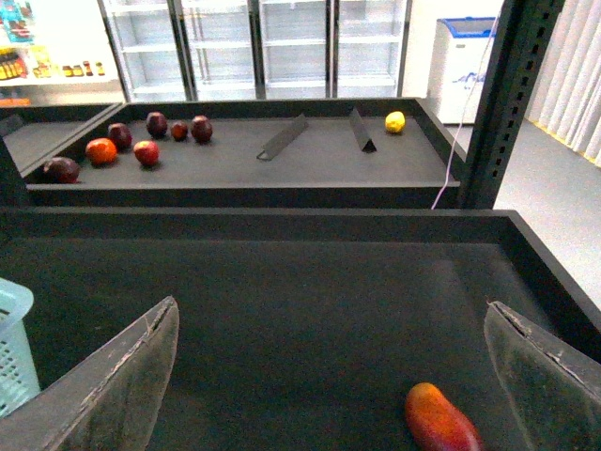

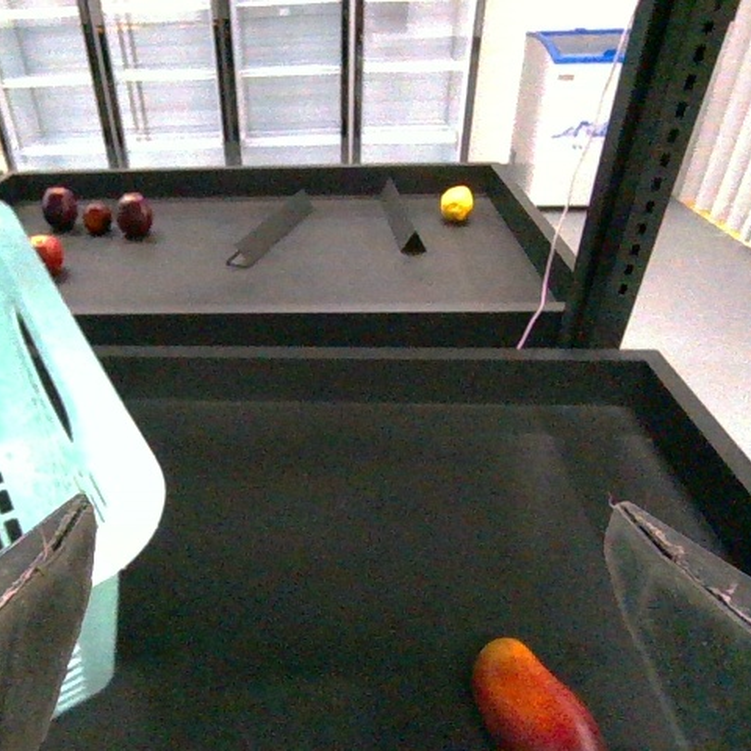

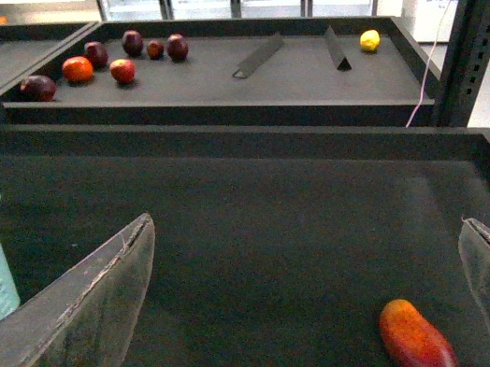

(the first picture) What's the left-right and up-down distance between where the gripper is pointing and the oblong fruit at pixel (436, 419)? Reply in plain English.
Move the gripper 15.1 cm right and 34.2 cm down.

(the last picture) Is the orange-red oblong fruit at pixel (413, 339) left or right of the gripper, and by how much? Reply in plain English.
Probably 15.3 cm right.

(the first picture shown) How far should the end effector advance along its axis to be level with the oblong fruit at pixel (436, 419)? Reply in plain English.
Something like 19.1 cm.

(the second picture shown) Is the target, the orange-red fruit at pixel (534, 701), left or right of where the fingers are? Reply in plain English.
Confirmed: right.

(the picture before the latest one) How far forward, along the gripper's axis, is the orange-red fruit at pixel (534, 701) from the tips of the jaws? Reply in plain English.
The orange-red fruit at pixel (534, 701): 18.7 cm.

